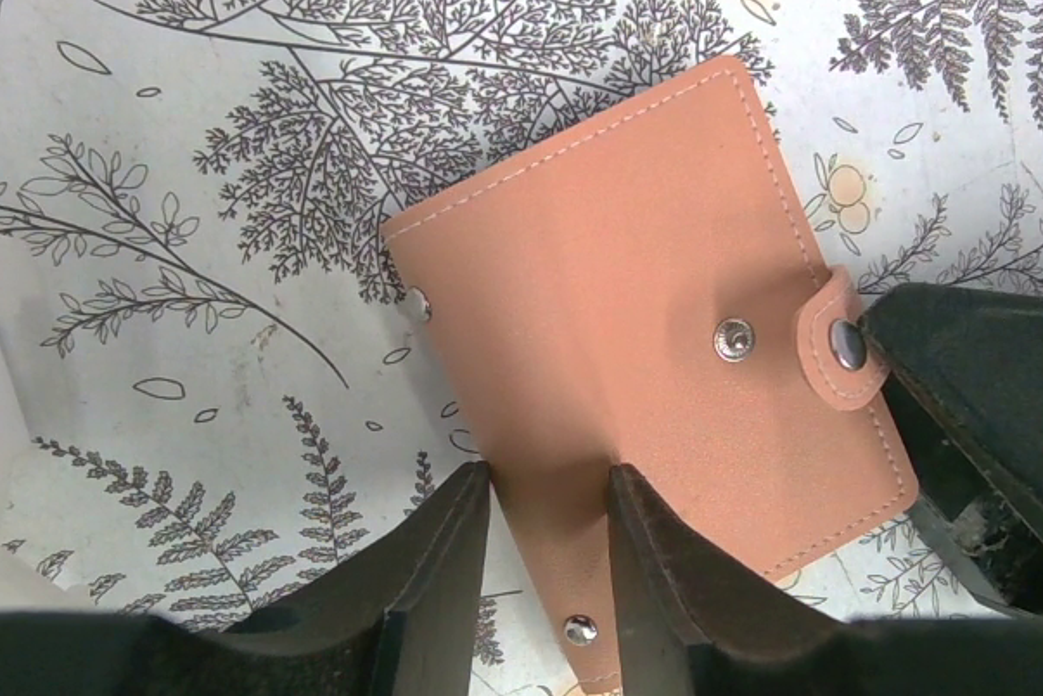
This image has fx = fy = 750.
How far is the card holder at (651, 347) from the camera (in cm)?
14.8
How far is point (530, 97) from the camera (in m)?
0.153
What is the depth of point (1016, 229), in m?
0.191
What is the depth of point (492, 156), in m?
0.151
